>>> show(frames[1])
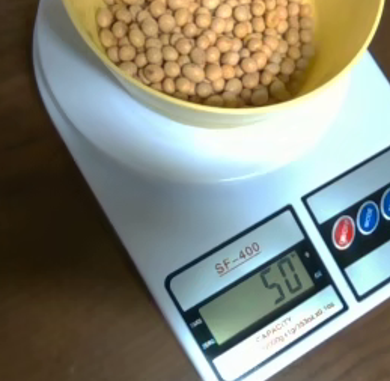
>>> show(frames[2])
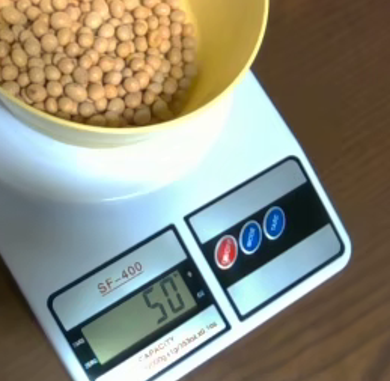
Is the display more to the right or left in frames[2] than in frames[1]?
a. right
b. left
b

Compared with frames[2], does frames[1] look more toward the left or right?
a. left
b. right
a

